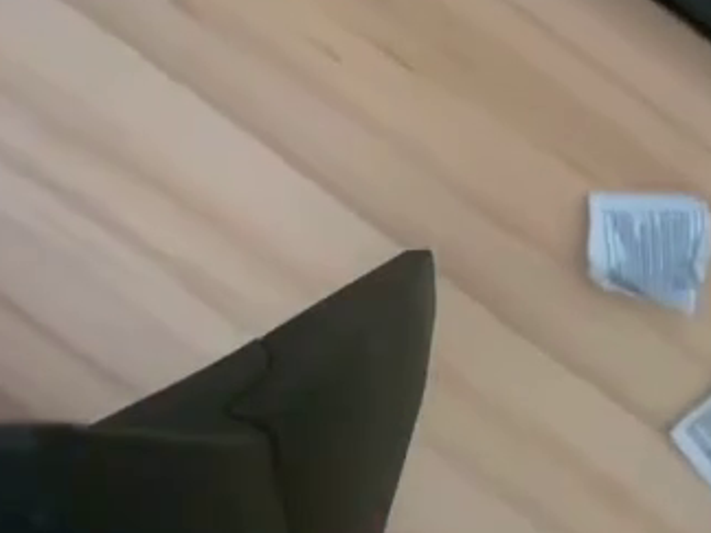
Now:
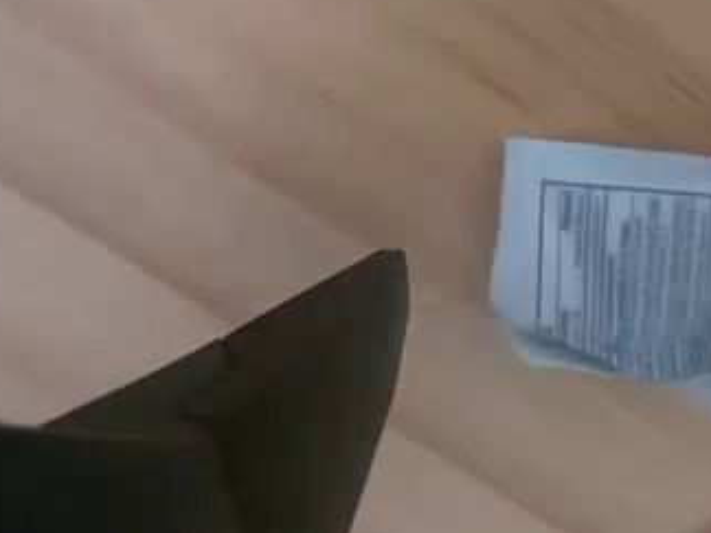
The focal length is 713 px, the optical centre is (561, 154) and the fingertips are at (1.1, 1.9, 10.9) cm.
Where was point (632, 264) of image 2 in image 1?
[645, 243]
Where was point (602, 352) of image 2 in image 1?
[636, 281]
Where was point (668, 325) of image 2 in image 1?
[663, 269]
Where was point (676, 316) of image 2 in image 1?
[666, 265]
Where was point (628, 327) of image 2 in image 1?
[646, 270]
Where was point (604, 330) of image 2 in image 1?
[636, 271]
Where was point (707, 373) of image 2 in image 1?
[681, 291]
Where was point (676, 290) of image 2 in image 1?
[664, 251]
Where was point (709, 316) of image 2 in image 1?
[679, 264]
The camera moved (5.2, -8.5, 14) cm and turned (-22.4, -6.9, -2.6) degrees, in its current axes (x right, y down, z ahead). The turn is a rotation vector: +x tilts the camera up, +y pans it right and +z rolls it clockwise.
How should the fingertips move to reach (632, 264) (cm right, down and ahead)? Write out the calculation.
Match in image 1: (645, 243)
Lens distortion: small
Corrected for the turn = (645, 243) rotated by (22.4, 6.9, 2.6) degrees = (741, -36)
Shift in y = -36 − 264 = -300 px
Pixels from centre = -36 − 154 = -190 px
Depth = (focal length × move down − pixels from centre × move ahead) ÷ shift = (713 × (-8.5) − (-190) × 14) ÷ (-300) = (-6060.5 − (-2660)) ÷ (-300) = -3400.5 ÷ (-300) = 11.3 cm
Right of the camera = (x − centre x) × depth ÷ focal length = (632 − 561) × 11.3 ÷ 713 = 1.1 cm
Down from the camera = (y − centre y) × depth ÷ focal length = (264 − 154) × 11.3 ÷ 713 = 1.7 cm
Offset = (right, down, depth) − fingertips = (1.1, 1.7, 11.3) − (1.1, 1.9, 10.9) = (0.0, -0.2, 0.4) cm
Between the fingers? yes
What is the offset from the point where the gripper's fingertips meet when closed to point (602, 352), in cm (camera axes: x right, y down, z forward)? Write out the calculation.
Match in image 1: (636, 281)
Lens distortion: small
Corrected for the turn = (636, 281) rotated by (22.4, 6.9, 2.6) degrees = (727, 3)
Shift in y = 3 − 352 = -349 px
Pixels from centre = 3 − 154 = -151 px
Depth = (focal length × move down − pixels from centre × move ahead) ÷ shift = (713 × (-8.5) − (-151) × 14) ÷ (-349) = (-6060.5 − (-2114)) ÷ (-349) = -3946.5 ÷ (-349) = 11.3 cm
Right of the camera = (x − centre x) × depth ÷ focal length = (602 − 561) × 11.3 ÷ 713 = 0.6 cm
Down from the camera = (y − centre y) × depth ÷ focal length = (352 − 154) × 11.3 ÷ 713 = 3.1 cm
Offset = (right, down, depth) − fingertips = (0.6, 3.1, 11.3) − (1.1, 1.9, 10.9) = (-0.5, 1.2, 0.4) cm
Between the fingers? maybe
